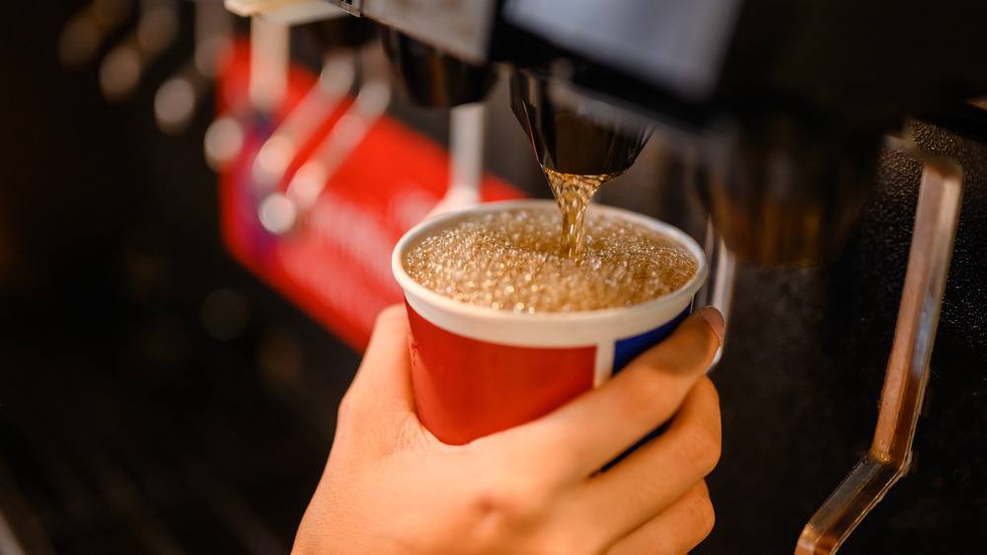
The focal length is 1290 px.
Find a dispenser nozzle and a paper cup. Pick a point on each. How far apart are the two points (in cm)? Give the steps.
Dispenser nozzle: at (573, 128), depth ≈ 35.9 cm
Paper cup: at (521, 348), depth ≈ 36.5 cm
Gap in the image plane ≈ 6.3 cm
Depth gap = 36.5 - 35.9 = 0.6 cm
Total distance = sqrt(gap in the image plane^2 + depth gap^2) = sqrt(6.3^2 + 0.6^2) = 6.3 cm
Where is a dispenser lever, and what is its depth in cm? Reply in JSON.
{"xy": [899, 365], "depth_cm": 37.2}
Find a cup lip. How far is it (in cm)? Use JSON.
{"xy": [542, 317], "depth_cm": 35.7}
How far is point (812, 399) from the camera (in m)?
0.49
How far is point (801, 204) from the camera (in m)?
0.31
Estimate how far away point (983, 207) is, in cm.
40.2
